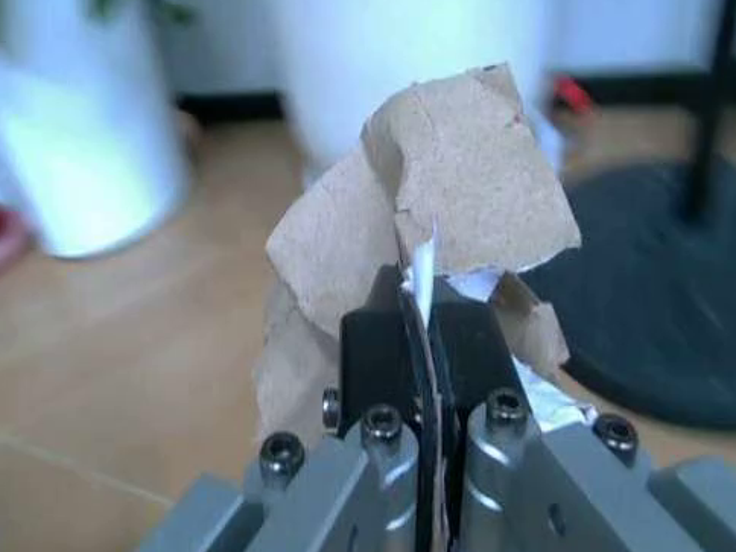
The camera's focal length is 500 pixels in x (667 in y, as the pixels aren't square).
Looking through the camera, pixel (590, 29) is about 97.0 cm away.
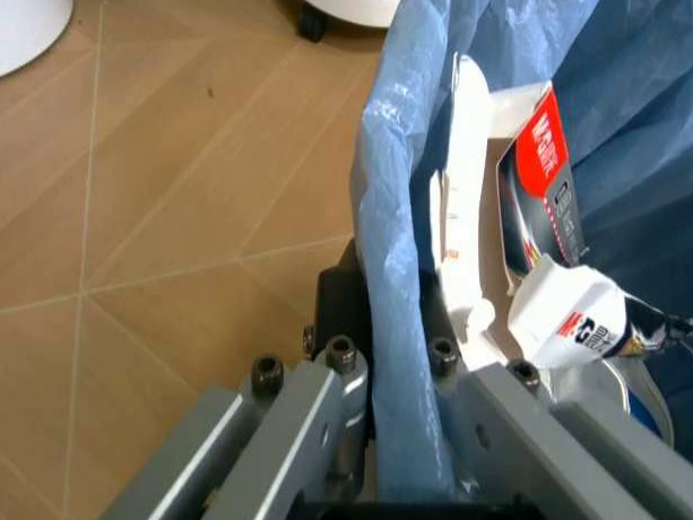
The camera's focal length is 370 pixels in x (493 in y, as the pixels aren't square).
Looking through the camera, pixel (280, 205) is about 57.7 cm away.
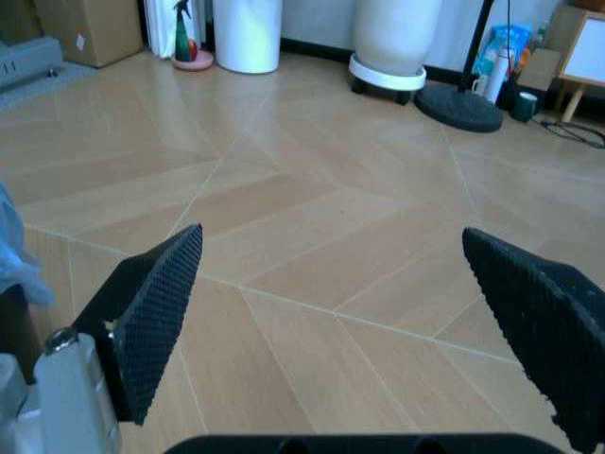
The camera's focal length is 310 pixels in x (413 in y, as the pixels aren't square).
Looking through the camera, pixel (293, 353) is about 56.3 cm away.
